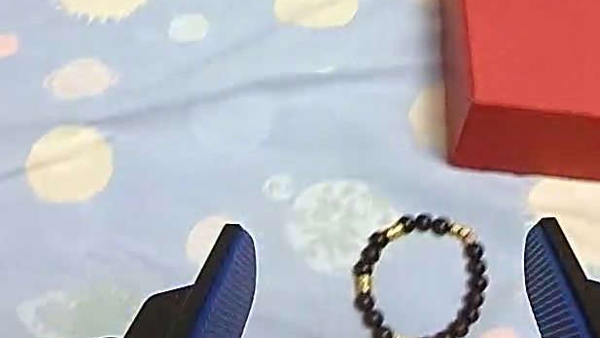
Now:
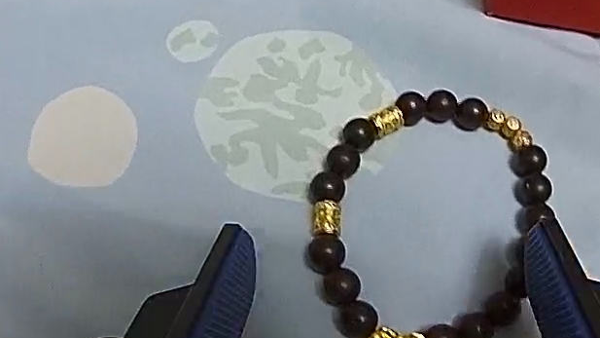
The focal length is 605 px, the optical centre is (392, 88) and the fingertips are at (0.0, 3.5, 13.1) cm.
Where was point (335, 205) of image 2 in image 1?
[368, 277]
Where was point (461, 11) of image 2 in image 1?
[434, 165]
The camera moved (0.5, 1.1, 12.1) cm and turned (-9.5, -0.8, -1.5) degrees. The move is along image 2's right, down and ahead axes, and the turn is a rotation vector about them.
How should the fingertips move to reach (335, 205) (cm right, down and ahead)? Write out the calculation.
Same point in image 1: (368, 277)
Lens distortion: small
Corrected for the turn = (368, 277) rotated by (9.5, 0.8, 1.5) degrees = (374, 171)
Shift in x = 374 − 335 = 39 px
Pixels from centre = 374 − 392 = -18 px
Depth = (focal length × move right − pixels from centre × move ahead) ÷ shift = (605 × 0.5 − (-18) × 12.1) ÷ 39 = (302.5 − (-217.8)) ÷ 39 = 520.3 ÷ 39 = 13.3 cm
Right of the camera = (x − centre x) × depth ÷ focal length = (335 − 392) × 13.3 ÷ 605 = -1.3 cm
Down from the camera = (y − centre y) × depth ÷ focal length = (205 − 88) × 13.3 ÷ 605 = 2.6 cm
From the fingertips = (right, down, depth) − fingertips = (-1.3, 2.6, 13.3) − (0.0, 3.5, 13.1) = (-1.3, -0.9, 0.2) cm
Would closing now pinch that exact spot? yes
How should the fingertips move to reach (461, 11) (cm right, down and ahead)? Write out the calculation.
Same point in image 1: (434, 165)
Lens distortion: small
Corrected for the turn = (434, 165) rotated by (9.5, 0.8, 1.5) degrees = (441, 65)
Shift in y = 65 − 11 = 54 px
Pixels from centre = 65 − 88 = -23 px
Depth = (focal length × move down − pixels from centre × move ahead) ÷ shift = (605 × 1.1 − (-23) × 12.1) ÷ 54 = (665.5 − (-278.3)) ÷ 54 = 943.8 ÷ 54 = 17.5 cm
Right of the camera = (x − centre x) × depth ÷ focal length = (461 − 392) × 17.5 ÷ 605 = 2.0 cm
Down from the camera = (y − centre y) × depth ÷ focal length = (11 − 88) × 17.5 ÷ 605 = -2.2 cm
From the fingertips = (right, down, depth) − fingertips = (2.0, -2.2, 17.5) − (0.0, 3.5, 13.1) = (2.0, -5.7, 4.4) cm
Would closing now pinch that exact spot? no
